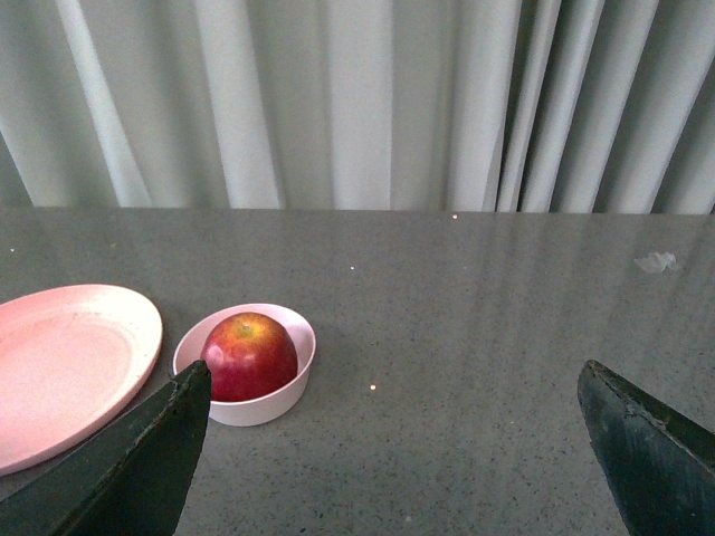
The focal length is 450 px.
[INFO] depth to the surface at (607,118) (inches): 24
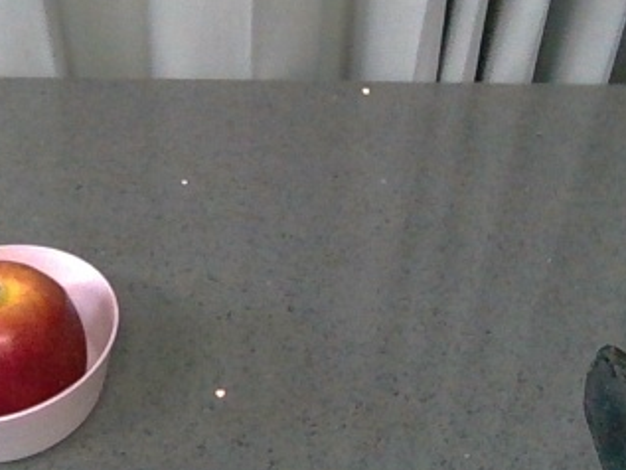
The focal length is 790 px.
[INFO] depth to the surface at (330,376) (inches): 17
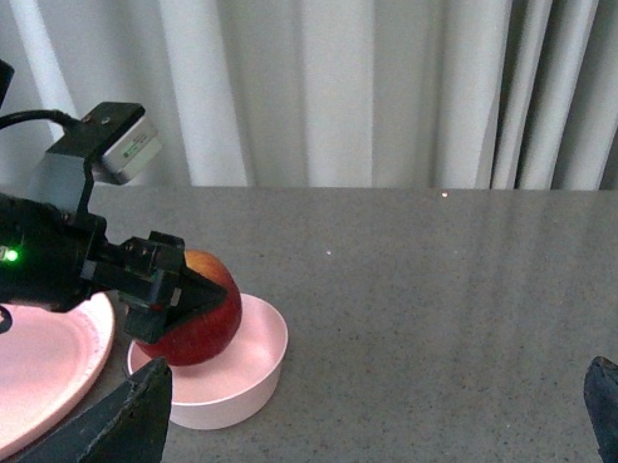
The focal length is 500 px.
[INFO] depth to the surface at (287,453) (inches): 14
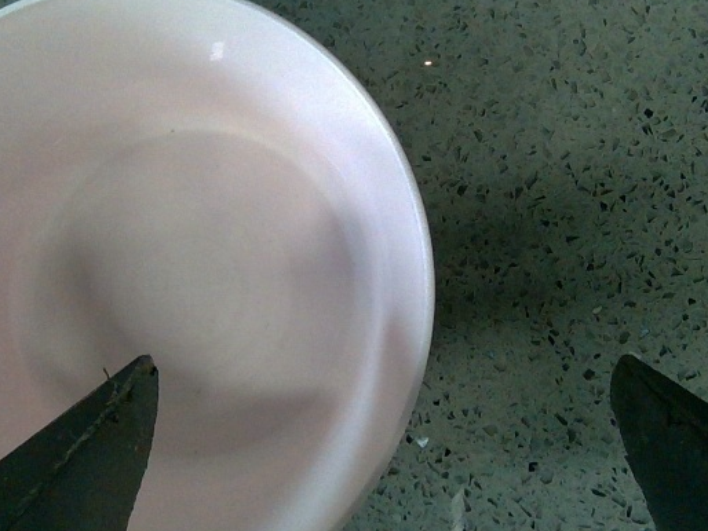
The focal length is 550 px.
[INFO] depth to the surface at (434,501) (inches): 5
